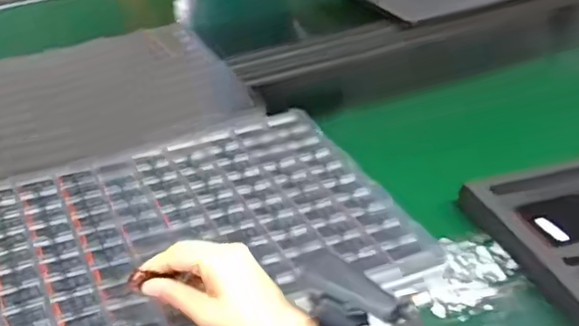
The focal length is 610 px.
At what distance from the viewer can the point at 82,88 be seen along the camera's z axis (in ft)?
2.92

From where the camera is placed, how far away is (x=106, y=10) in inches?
64.93

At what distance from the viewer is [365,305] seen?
0.43 meters

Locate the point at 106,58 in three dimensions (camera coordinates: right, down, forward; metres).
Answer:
(-0.281, -0.161, 0.915)

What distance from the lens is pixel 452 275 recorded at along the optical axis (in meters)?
0.69

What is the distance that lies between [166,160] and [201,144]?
5.2 centimetres

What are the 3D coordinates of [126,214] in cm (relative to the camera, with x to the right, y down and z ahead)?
(-18.2, 5.6, 65.4)

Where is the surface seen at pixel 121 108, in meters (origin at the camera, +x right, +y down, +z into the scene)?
(-0.255, -0.083, 0.904)

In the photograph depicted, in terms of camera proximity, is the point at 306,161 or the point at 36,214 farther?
the point at 306,161

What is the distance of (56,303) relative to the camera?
20.95 inches

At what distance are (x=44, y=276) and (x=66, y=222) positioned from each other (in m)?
0.08

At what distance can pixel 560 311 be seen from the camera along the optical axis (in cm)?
64.4

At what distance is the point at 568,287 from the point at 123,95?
617 millimetres

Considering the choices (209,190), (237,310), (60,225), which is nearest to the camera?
(237,310)

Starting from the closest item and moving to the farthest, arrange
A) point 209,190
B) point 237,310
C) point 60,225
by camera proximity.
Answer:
1. point 237,310
2. point 60,225
3. point 209,190

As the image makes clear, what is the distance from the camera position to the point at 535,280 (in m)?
0.68

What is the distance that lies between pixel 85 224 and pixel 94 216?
0.059ft

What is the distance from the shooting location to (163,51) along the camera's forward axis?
92.2 cm

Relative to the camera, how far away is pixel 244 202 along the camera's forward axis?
2.274 ft

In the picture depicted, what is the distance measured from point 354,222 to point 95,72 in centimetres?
46.8

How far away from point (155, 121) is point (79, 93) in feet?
0.41

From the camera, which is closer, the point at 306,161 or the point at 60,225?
the point at 60,225
